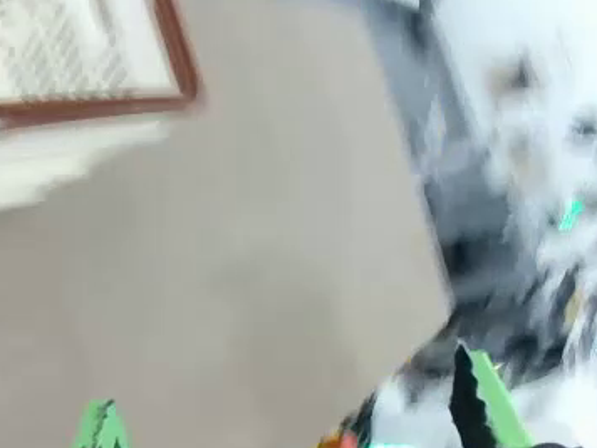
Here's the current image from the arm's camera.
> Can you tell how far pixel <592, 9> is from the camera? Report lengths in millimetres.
3979 mm
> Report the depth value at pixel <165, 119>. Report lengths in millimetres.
357 mm
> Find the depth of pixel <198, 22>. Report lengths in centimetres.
71.6 cm
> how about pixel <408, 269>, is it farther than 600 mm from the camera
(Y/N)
Y
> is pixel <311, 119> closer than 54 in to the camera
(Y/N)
Y
